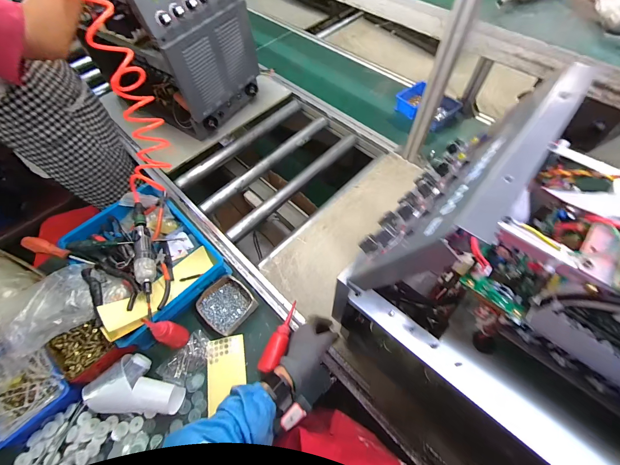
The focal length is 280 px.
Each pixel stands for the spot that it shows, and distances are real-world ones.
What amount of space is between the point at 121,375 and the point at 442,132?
3.899ft

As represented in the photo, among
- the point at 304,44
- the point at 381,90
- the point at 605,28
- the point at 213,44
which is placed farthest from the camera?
the point at 304,44

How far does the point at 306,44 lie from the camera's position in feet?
4.16

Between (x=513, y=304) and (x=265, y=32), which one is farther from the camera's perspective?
(x=265, y=32)

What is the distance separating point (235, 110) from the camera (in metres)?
1.04

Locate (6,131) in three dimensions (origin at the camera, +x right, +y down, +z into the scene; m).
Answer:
(-0.773, -0.257, 0.703)

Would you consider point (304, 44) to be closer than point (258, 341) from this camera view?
No

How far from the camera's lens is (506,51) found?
1.884 ft

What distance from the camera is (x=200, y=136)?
1.01 meters

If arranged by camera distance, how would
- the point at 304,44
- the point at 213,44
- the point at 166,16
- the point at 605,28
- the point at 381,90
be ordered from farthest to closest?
the point at 304,44 → the point at 381,90 → the point at 213,44 → the point at 166,16 → the point at 605,28

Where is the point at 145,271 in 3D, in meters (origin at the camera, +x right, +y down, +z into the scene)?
(-0.366, 0.088, 0.614)

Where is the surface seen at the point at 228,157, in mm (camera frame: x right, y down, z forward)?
(-305, -281, 1038)

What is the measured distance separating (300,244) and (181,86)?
1.902 ft

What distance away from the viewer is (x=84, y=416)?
57.3cm

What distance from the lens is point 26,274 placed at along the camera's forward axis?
2.159ft

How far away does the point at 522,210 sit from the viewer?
28.6 cm

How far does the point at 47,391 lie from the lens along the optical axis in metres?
0.56

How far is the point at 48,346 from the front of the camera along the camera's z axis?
0.59 metres

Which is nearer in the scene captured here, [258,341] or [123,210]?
[258,341]

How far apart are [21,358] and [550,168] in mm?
946

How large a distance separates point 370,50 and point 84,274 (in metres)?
1.35

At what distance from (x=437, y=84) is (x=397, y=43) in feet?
2.49

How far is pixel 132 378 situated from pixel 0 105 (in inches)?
28.61
